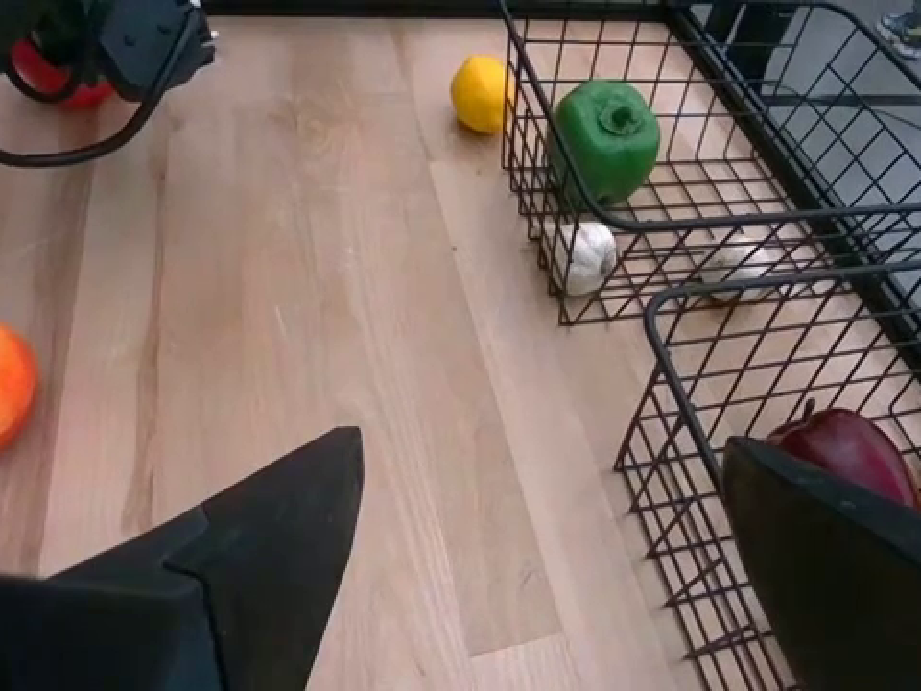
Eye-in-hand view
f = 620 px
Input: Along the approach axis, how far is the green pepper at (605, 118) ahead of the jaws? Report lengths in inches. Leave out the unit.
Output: 14.2
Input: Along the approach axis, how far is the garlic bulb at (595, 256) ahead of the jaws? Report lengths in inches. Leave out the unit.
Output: 11.9
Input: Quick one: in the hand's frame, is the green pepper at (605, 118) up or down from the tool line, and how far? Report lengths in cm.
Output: up: 5.6
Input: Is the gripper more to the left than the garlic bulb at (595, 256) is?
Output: yes
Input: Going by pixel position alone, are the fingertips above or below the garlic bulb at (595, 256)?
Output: below
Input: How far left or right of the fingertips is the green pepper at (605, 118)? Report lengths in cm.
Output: right: 6.8
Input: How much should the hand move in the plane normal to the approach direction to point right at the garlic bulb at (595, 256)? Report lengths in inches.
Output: right: 2.2 / down: 1.1
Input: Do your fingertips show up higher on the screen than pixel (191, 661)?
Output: yes
